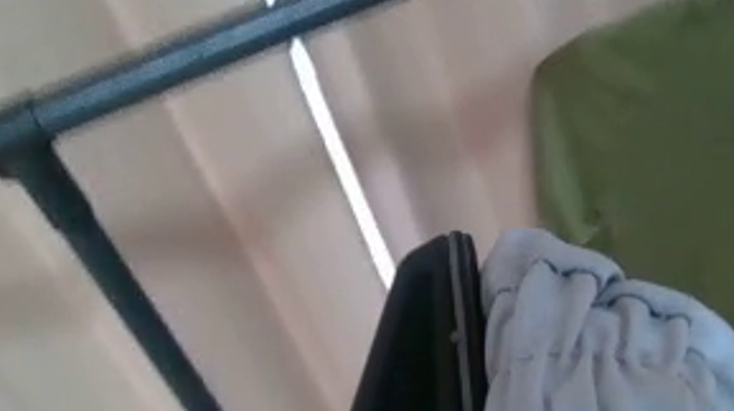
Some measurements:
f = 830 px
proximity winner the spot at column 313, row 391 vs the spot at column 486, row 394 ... the spot at column 486, row 394
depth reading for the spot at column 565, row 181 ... 66.4 cm
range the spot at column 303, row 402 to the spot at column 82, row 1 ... 48.9 cm
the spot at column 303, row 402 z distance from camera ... 94.4 cm
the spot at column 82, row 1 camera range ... 67.3 cm
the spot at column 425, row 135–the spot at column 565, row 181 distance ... 14.4 cm
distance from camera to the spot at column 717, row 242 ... 58.7 cm
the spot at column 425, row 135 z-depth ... 75.3 cm
